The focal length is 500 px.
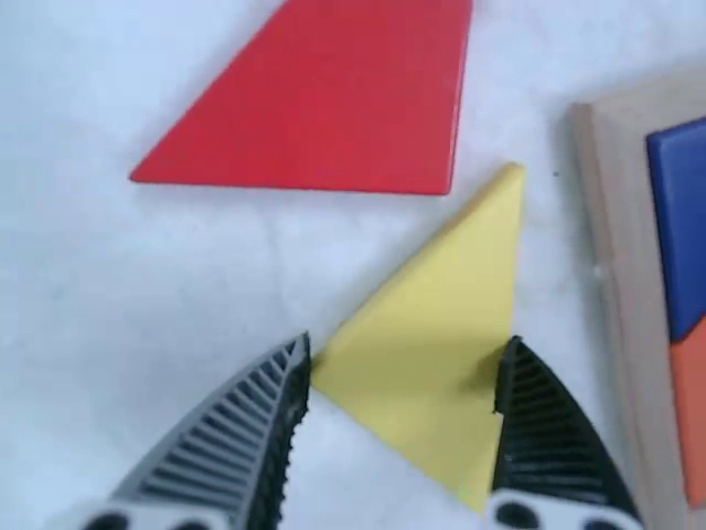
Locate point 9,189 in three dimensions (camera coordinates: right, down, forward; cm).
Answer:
(-8.0, -1.9, 11.7)

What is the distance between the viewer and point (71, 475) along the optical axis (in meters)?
0.14

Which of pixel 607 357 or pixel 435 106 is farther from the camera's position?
pixel 607 357

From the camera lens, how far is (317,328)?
0.420 feet

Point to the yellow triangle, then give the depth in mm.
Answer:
(442, 331), 117 mm

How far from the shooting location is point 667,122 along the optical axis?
0.340 feet

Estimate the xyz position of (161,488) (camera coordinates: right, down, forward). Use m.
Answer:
(-0.031, 0.035, 0.081)

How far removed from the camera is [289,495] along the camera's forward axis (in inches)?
5.76

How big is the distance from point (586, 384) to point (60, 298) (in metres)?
0.14

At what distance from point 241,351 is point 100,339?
3.7 centimetres

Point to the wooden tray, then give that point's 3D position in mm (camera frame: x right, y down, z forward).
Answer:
(607, 286), at (61, 4, 120)

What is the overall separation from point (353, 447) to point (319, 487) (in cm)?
1.7

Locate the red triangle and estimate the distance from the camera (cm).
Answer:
(331, 98), 10.5 cm

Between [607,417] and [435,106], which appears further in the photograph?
[607,417]

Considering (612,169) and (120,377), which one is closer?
(612,169)

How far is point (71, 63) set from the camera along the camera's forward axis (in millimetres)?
107

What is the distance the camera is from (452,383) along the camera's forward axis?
0.12 metres

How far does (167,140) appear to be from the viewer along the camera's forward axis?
109 mm

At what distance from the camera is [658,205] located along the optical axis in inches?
4.29

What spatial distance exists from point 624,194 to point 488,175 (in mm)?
29
